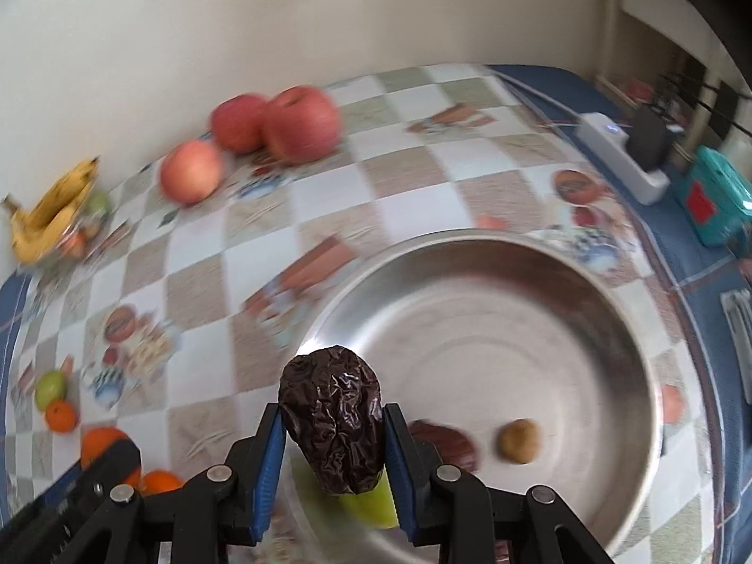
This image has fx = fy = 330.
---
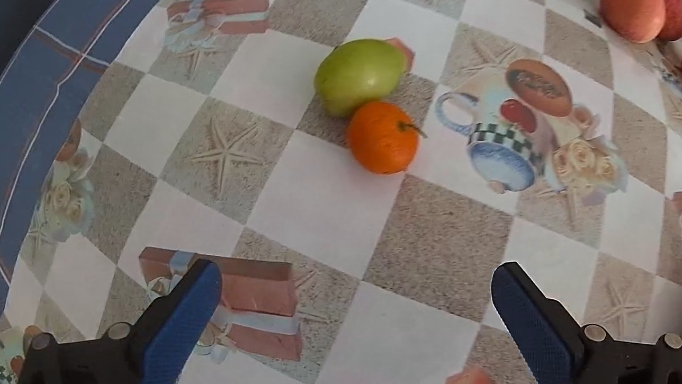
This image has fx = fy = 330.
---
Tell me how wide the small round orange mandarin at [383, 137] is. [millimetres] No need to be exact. A gripper closing on the small round orange mandarin at [383, 137] needs an opening of about 36mm.
